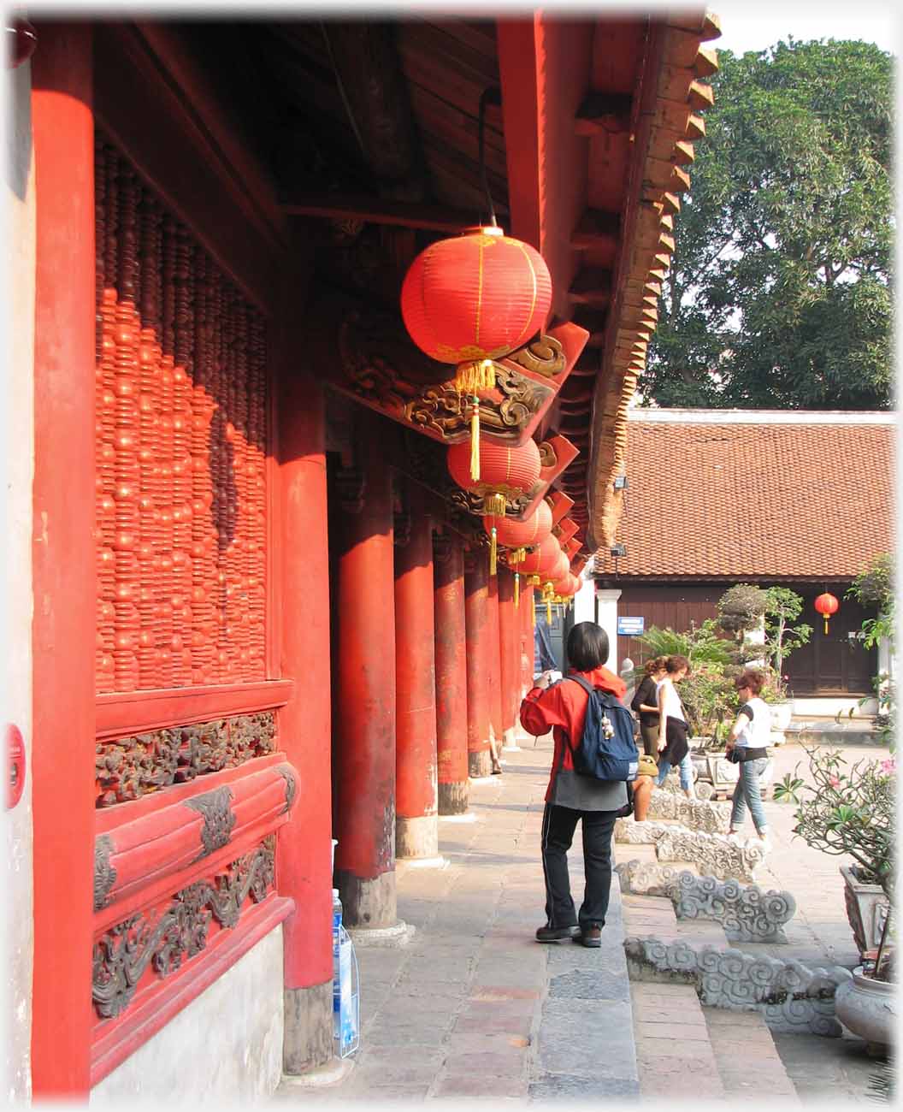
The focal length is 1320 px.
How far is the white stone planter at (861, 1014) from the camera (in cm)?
544.1
